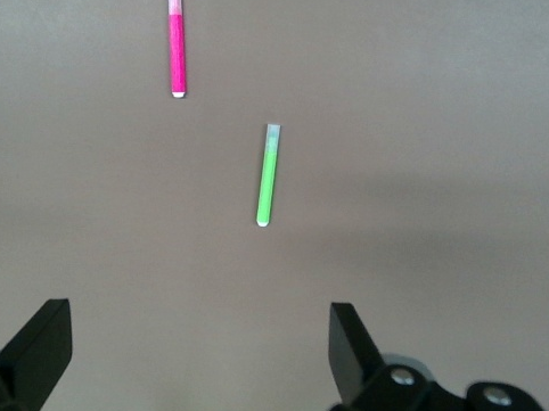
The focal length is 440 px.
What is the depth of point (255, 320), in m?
0.606
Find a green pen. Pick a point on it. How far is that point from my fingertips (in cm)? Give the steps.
Where the fingertips would meet: at (205, 313), depth ~ 16.4 cm
Green pen: at (267, 174), depth ~ 56.1 cm
Forward = object depth - fingertip depth = 56.1 - 16.4 = 39.7 cm
Right of the fingertips ~ 5.3 cm
Down from the fingertips ~ -3.2 cm
Total distance = sqrt(forward**2 + right**2 + down**2) = sqrt(39.7**2 + 5.3**2 + (-3.2)**2) = 40.2 cm
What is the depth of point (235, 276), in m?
0.594
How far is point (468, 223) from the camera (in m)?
0.579
